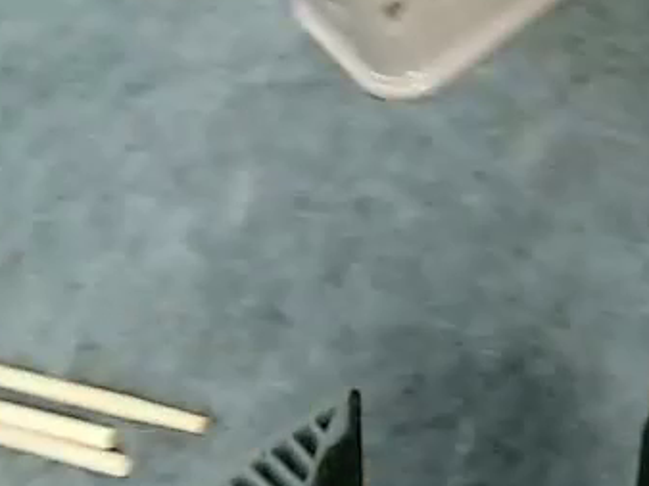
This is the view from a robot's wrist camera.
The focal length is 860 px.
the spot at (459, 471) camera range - 204 millimeters
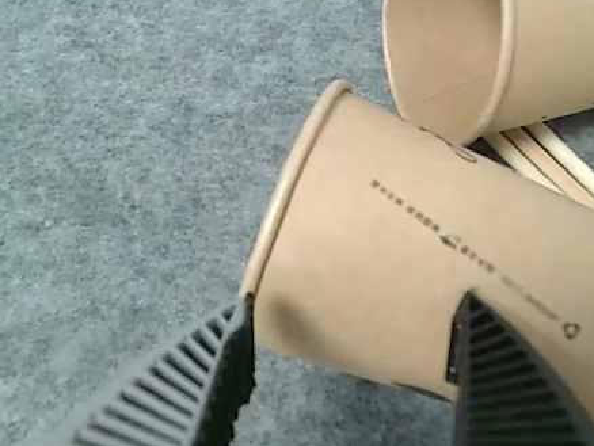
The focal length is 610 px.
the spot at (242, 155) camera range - 210 millimeters
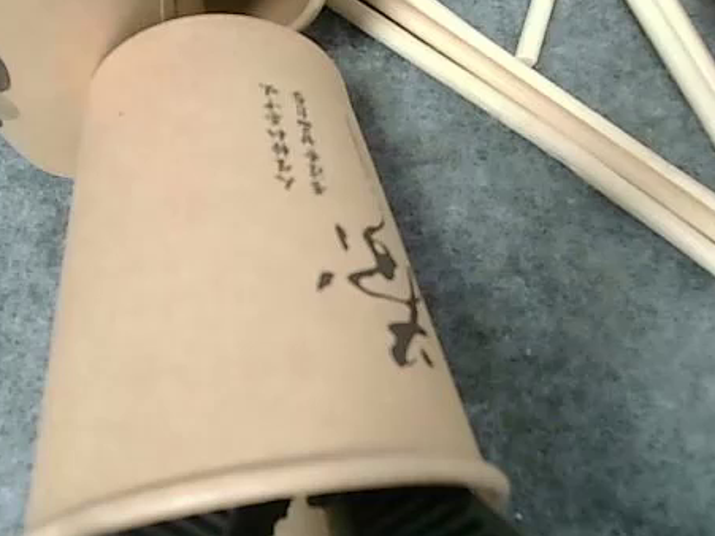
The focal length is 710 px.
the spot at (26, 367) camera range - 155 millimeters
